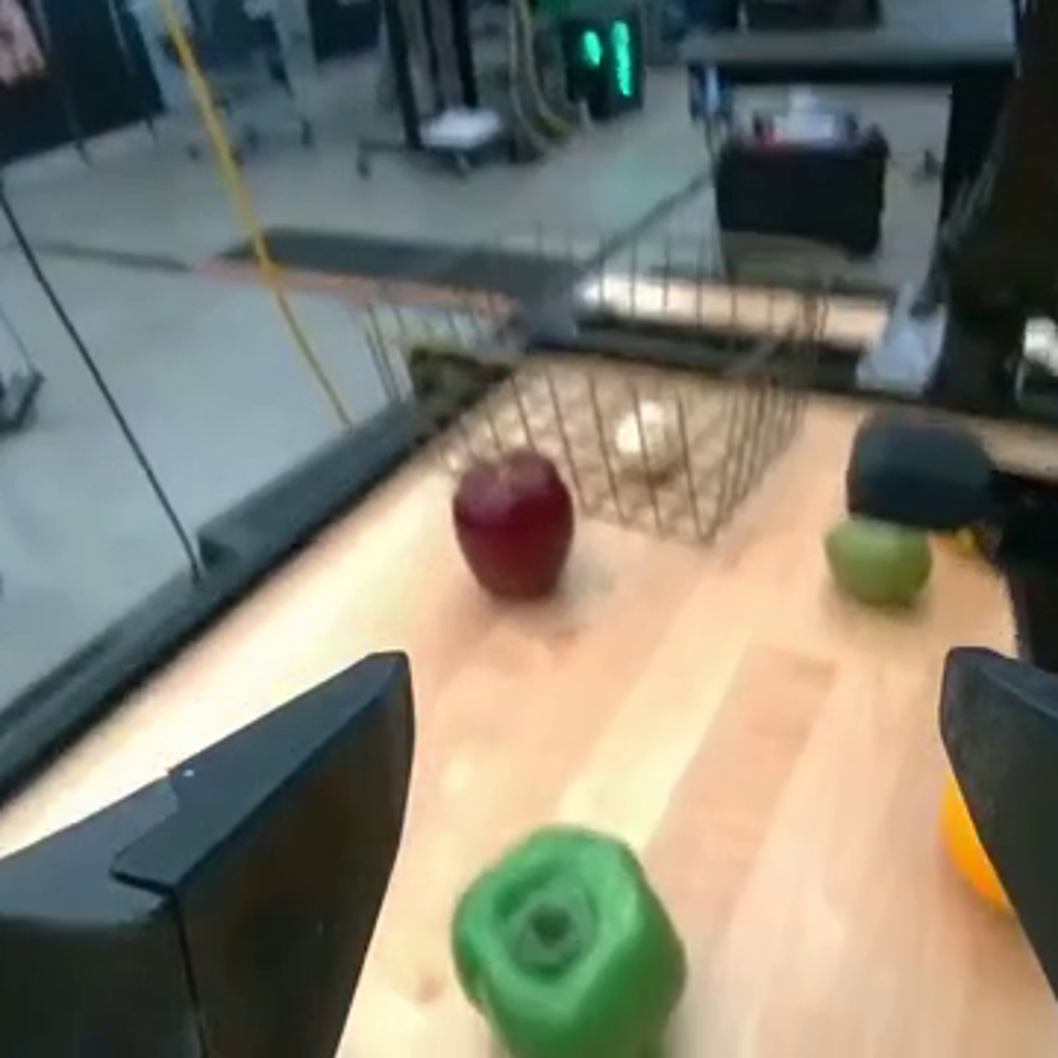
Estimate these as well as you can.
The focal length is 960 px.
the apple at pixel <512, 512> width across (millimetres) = 67
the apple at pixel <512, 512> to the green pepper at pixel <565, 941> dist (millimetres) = 267
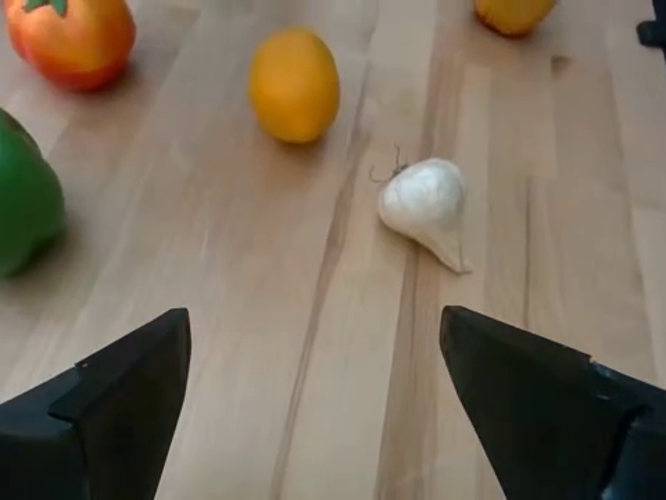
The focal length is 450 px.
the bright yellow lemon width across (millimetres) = 54
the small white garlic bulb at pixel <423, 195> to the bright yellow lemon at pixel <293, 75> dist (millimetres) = 102
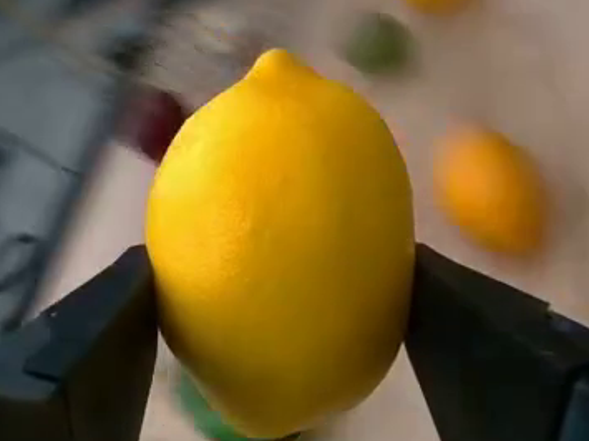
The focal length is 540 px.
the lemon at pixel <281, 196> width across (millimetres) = 52
